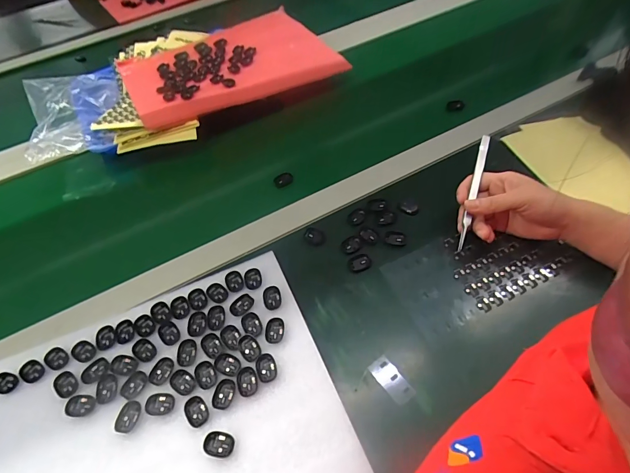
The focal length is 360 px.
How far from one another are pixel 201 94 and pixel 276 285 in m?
0.39

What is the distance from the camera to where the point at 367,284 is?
1.403 ft

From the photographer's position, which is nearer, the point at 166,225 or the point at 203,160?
the point at 203,160

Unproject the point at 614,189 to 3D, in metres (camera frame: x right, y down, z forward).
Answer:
(0.470, -0.074, 0.571)

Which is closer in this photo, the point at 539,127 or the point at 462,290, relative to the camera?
the point at 462,290

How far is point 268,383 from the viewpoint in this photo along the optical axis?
0.36 meters

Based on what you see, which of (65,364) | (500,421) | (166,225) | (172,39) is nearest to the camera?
(500,421)

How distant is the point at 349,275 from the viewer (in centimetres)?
43.4

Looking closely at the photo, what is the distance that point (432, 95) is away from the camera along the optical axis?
1.03 metres

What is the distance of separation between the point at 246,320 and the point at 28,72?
837 millimetres

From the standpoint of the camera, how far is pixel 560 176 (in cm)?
57.6

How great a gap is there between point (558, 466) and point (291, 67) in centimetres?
67.2

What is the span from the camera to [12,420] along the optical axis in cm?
35.6

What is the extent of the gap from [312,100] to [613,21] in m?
0.94

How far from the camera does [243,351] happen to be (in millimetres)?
375

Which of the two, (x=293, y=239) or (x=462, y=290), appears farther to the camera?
(x=293, y=239)

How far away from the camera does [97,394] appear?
36.5 cm

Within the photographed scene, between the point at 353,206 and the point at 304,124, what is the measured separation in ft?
1.13

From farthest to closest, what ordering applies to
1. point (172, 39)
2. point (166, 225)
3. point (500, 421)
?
point (166, 225)
point (172, 39)
point (500, 421)

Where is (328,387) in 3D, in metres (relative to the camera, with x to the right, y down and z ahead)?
(0.014, 0.146, 0.353)

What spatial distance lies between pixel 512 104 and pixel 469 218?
300 millimetres

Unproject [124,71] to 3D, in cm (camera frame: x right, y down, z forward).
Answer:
(-37.1, -32.0, 70.8)

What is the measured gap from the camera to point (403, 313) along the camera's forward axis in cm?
40.2
